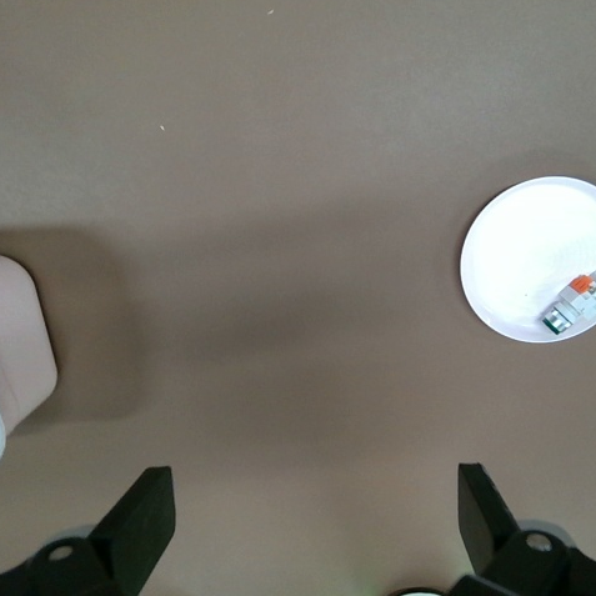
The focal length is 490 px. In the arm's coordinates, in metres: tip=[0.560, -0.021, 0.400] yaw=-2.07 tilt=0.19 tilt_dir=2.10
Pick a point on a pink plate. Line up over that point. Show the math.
Pink plate: at (532, 240)
Where the gripper would land: (369, 253)
Offset right in the picture ≈ 0.180 m
Offset up in the picture ≈ 0.016 m
Picture right, in the arm's axes = (cos(yaw), sin(yaw)) = (cos(-2.07), sin(-2.07)) = (-0.479, -0.878)
Picture up, in the arm's axes = (-sin(yaw), cos(yaw)) = (0.878, -0.479)
Move = offset right × picture right + offset up × picture up = 0.180 × (-0.479, -0.878) + 0.016 × (0.878, -0.479) = (-0.072, -0.166) m
Goal = tip + move = (0.560, -0.021) + (-0.072, -0.166) = (0.488, -0.187) m
Length of the move = √((-0.072)² + (-0.166)²) = 0.181 m
Lined up before the move (within 0.02 m)? 0.181 ≥ 0.02, so no
